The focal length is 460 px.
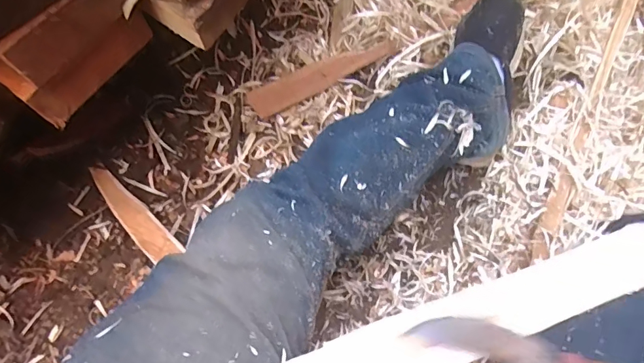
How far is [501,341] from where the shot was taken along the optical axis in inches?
11.97

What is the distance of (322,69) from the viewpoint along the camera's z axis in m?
0.672

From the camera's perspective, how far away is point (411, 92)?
0.562 m

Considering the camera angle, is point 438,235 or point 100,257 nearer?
point 100,257

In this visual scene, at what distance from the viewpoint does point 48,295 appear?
56.4 centimetres

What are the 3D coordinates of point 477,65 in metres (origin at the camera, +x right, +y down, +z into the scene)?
(0.195, -0.146, 0.571)

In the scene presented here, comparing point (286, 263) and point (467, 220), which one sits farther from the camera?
point (467, 220)

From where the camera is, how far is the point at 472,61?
576 mm

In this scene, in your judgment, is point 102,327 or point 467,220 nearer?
point 102,327

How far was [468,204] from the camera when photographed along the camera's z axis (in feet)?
2.233

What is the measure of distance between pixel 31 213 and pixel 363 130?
422mm

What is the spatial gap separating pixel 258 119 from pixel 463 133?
0.286 m

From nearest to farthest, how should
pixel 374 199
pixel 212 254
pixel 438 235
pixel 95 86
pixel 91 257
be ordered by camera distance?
1. pixel 212 254
2. pixel 95 86
3. pixel 374 199
4. pixel 91 257
5. pixel 438 235

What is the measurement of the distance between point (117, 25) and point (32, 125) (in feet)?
0.789

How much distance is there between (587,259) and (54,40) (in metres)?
0.436

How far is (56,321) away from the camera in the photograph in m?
0.569

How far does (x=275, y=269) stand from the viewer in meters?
0.381

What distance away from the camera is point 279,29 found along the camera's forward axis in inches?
27.46

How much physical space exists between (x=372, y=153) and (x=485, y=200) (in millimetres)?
273

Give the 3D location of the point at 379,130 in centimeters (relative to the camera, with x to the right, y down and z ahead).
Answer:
(6.6, -5.8, 52.2)

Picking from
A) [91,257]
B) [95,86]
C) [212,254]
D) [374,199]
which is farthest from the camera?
[91,257]

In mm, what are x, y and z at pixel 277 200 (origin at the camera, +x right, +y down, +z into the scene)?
(-42, 18, 431)

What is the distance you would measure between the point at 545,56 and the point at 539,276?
0.544 meters
